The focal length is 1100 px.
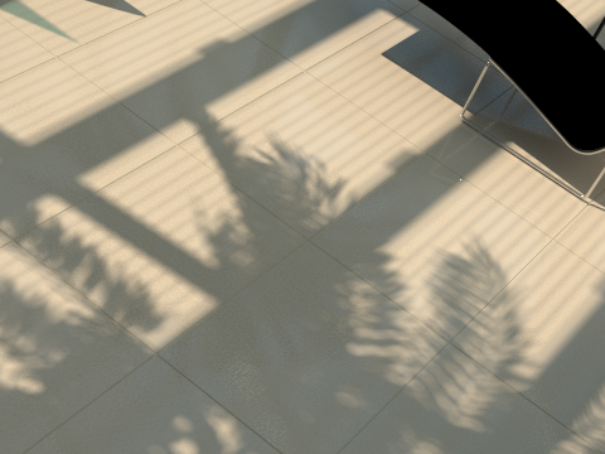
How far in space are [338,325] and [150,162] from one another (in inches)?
48.8

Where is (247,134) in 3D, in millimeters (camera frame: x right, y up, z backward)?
(-284, 460, -5748)

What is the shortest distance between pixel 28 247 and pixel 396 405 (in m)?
1.70

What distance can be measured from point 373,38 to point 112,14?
62.3 inches

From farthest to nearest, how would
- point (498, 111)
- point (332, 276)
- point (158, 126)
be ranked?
point (498, 111) → point (158, 126) → point (332, 276)

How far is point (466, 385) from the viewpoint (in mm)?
4878

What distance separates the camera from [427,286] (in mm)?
5296

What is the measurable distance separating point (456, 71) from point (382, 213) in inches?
62.0

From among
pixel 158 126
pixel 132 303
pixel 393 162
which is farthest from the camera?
pixel 393 162

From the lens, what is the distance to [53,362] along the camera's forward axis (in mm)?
4233

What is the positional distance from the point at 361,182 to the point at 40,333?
2049 millimetres

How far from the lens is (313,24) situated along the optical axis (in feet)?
22.1

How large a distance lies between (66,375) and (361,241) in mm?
1756

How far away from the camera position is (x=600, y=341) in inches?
212

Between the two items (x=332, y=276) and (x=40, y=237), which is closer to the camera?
(x=40, y=237)

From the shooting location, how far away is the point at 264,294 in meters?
4.91

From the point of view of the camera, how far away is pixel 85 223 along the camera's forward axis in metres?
4.88

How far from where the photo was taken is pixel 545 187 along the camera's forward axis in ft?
20.4

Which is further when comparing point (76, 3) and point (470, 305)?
point (76, 3)

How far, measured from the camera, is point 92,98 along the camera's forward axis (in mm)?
5567

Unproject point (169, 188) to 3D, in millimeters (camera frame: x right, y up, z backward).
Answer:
(-627, 178, -5241)

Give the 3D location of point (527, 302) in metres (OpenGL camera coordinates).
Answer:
(1.08, -0.37, -5.44)
